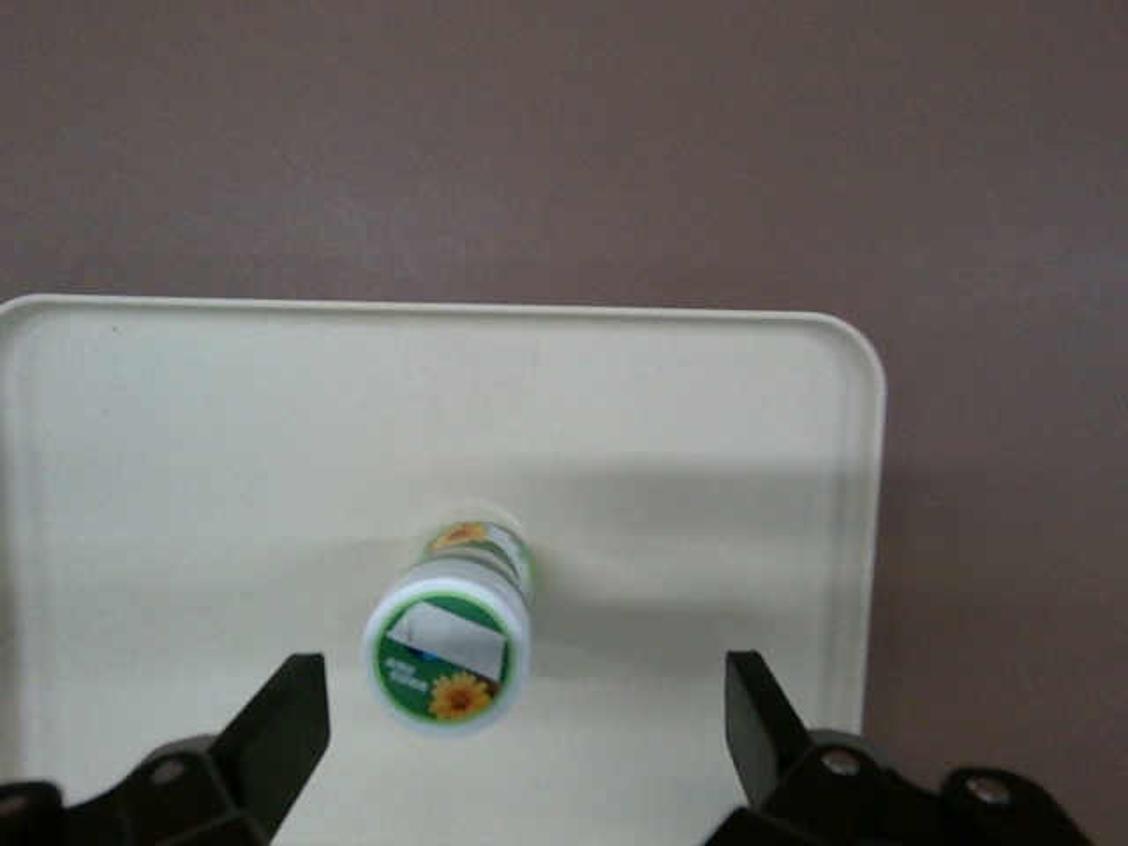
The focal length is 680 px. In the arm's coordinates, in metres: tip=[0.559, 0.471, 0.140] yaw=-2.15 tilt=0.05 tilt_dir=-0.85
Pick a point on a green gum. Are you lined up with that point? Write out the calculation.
Green gum: pixel (450, 645)
Going straight down, the gripper lands at: (547, 518)
Gap right in the picture: about -0.030 m
Gap up in the picture: about -0.022 m
Picture right, in the arm's axes = (cos(yaw), sin(yaw)) = (cos(-2.15), sin(-2.15)) = (-0.547, -0.837)
Picture up, in the arm's axes = (-sin(yaw), cos(yaw)) = (0.837, -0.547)
Move = gap right * picture right + gap up * picture up = -0.030 * (-0.547, -0.837) + (-0.022) * (0.837, -0.547) = (-0.002, 0.037) m
New position = tip + move = (0.559, 0.471) + (-0.002, 0.037) = (0.557, 0.508) m
Distance to move = sqrt((-0.002)^2 + 0.037^2) = 0.037 m
Lined up (within 0.02 m)? 0.037 >= 0.02, so no
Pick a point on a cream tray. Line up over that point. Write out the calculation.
Cream tray: pixel (214, 460)
Going straight down, the gripper lands at: (547, 518)
Gap right in the picture: about -0.146 m
Gap up in the picture: about 0.029 m
Picture right, in the arm's axes = (cos(yaw), sin(yaw)) = (cos(-2.15), sin(-2.15)) = (-0.547, -0.837)
Picture up, in the arm's axes = (-sin(yaw), cos(yaw)) = (0.837, -0.547)
Move = gap right * picture right + gap up * picture up = -0.146 * (-0.547, -0.837) + 0.029 * (0.837, -0.547) = (0.104, 0.106) m
New position = tip + move = (0.559, 0.471) + (0.104, 0.106) = (0.663, 0.577) m
Distance to move = sqrt(0.104^2 + 0.106^2) = 0.148 m
Lined up before the move (within 0.02 m)? 0.148 >= 0.02, so no
